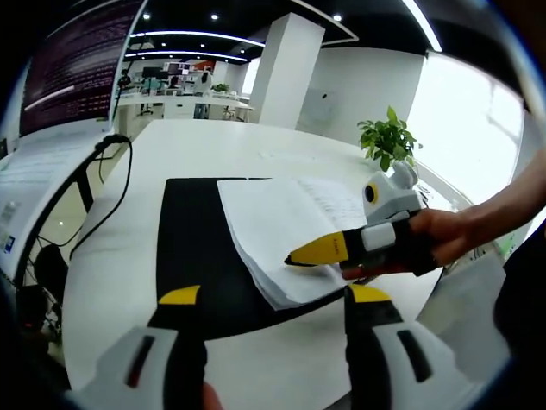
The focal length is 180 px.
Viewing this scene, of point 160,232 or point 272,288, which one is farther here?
point 160,232

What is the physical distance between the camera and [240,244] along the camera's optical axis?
251 millimetres

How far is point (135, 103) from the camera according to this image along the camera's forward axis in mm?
1520

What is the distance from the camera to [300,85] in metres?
2.56

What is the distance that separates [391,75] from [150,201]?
3314mm

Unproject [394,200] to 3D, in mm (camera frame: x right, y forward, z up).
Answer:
(141, 177, 5)

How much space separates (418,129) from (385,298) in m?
2.81

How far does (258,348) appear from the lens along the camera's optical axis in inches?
5.54

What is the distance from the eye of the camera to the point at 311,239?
290mm

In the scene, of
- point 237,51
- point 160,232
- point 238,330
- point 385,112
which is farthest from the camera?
point 237,51

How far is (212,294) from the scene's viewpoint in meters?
0.18

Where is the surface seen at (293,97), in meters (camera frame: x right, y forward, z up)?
(0.348, 2.681, 1.806)

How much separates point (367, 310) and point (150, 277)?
219mm

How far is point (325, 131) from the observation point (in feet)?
10.24

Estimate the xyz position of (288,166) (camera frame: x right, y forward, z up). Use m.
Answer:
(0.048, 0.559, 0.121)

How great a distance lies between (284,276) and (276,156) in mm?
465

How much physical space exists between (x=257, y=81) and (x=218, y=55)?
15.778 feet

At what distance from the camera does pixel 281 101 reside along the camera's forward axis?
2.64m

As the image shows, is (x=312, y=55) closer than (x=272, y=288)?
No

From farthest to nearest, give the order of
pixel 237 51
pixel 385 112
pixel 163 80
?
pixel 237 51, pixel 163 80, pixel 385 112

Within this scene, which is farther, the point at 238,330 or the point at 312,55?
the point at 312,55

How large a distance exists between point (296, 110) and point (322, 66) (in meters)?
1.38

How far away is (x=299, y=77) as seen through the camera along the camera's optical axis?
8.062 ft
